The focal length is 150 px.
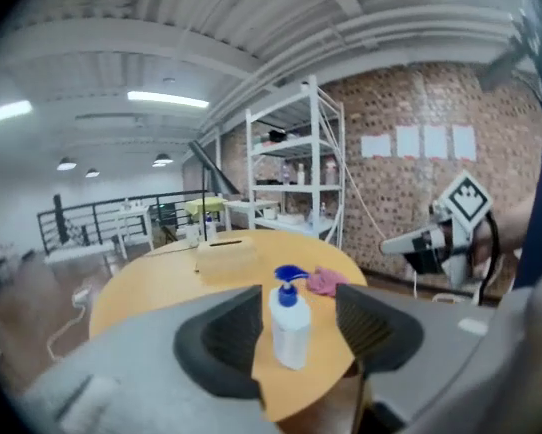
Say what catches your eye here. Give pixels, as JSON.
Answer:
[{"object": "dispenser", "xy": [289, 326]}]

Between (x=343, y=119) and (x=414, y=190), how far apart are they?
102.0cm

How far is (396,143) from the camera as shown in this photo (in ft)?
3.26

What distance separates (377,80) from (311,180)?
1349mm

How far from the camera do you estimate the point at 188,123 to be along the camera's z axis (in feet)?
10.76

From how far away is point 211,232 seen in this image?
0.80m

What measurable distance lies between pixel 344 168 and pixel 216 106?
2.70 m

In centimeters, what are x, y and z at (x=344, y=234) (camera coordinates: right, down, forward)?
(82.4, 20.5, 156.8)

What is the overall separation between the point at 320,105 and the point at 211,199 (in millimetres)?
2363

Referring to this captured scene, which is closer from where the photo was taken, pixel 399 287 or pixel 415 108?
pixel 415 108

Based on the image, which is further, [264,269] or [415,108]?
[415,108]

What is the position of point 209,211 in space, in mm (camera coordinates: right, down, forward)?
(-1065, -90, 2564)

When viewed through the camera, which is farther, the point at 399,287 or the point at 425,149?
the point at 399,287

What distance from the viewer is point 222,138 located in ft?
11.31

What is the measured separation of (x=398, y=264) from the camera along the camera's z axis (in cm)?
115.2

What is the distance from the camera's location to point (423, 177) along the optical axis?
880 mm

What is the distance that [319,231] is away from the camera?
129.5cm

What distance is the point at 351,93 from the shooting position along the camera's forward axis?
3.873 ft
